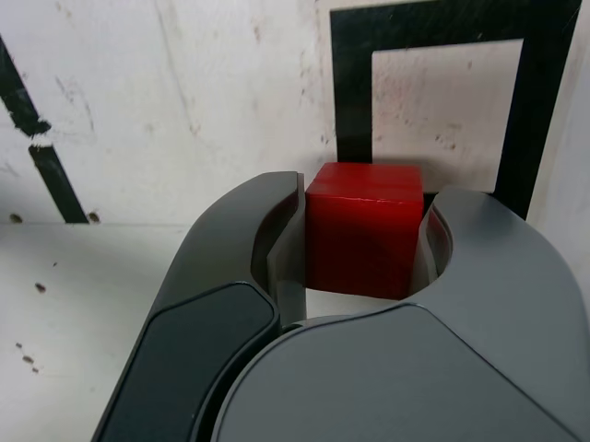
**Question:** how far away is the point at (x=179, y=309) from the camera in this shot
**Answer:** 7.2 cm

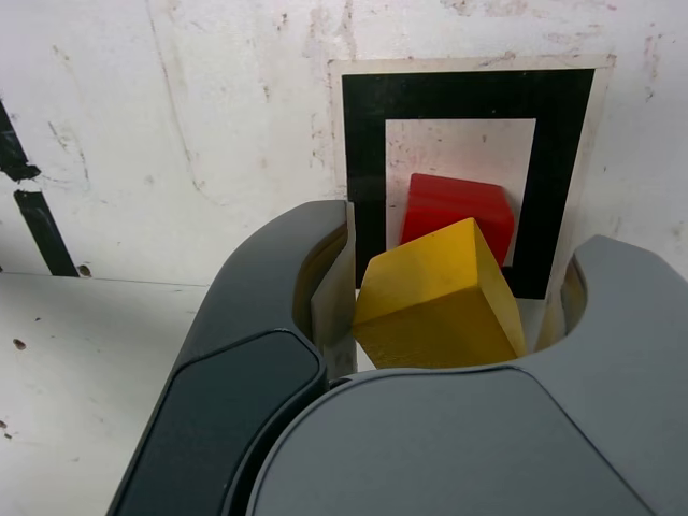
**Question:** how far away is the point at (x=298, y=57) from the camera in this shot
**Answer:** 17.0 cm

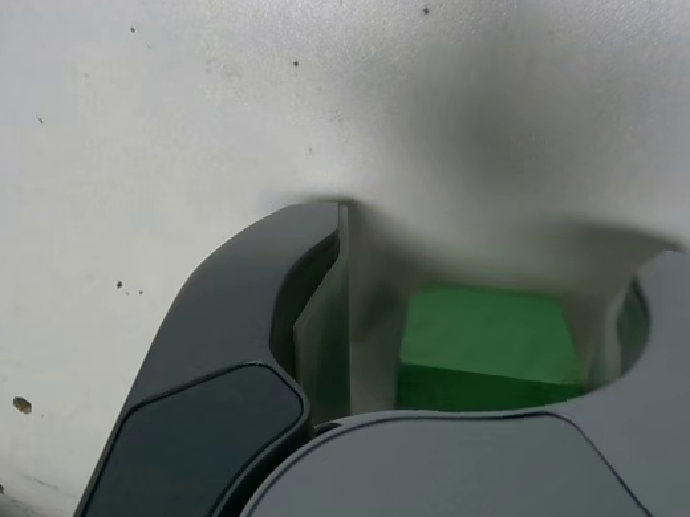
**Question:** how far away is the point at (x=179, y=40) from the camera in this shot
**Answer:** 12.8 cm

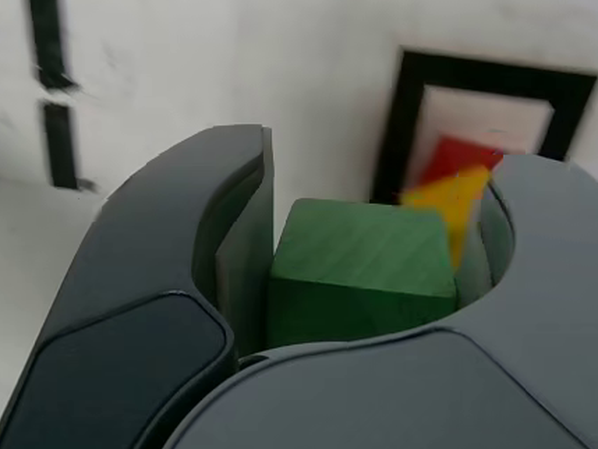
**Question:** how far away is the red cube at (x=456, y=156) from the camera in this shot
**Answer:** 28.9 cm

